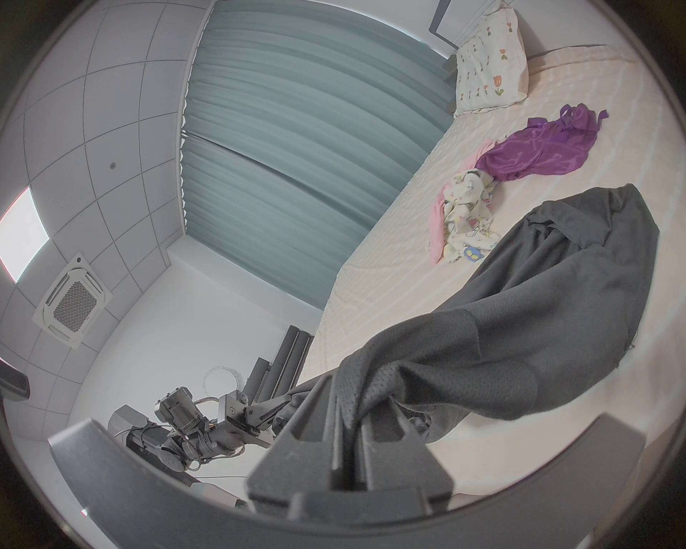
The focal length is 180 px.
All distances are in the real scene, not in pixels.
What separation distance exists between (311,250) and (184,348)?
2.24 metres

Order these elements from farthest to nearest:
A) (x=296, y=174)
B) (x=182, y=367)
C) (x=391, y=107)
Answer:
1. (x=182, y=367)
2. (x=296, y=174)
3. (x=391, y=107)

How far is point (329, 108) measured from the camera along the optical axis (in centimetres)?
117.9

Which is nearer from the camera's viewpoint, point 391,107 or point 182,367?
point 391,107

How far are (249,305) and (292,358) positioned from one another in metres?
1.02

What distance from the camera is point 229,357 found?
2219 mm

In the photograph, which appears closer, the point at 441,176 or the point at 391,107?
the point at 441,176

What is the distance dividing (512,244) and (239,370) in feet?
9.64

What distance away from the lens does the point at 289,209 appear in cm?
193.3

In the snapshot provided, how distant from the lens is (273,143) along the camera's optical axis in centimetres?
145.9

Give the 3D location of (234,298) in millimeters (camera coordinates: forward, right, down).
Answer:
(2589, -1650, 363)

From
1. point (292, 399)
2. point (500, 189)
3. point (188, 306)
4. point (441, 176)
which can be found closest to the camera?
point (292, 399)

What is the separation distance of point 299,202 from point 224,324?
2.04 metres

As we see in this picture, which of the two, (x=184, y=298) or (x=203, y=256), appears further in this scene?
(x=203, y=256)

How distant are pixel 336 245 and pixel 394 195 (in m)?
0.86

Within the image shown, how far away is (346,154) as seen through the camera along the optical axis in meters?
1.42

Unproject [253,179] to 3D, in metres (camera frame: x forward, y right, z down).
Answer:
(1.751, -0.957, -1.025)

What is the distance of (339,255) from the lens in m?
2.21

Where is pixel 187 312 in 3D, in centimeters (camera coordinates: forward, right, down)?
(221.6, -228.8, 55.5)

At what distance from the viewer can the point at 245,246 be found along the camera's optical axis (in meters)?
2.46

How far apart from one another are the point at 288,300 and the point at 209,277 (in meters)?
1.30

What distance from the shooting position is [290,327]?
2691 millimetres

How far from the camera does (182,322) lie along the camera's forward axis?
2.12 metres
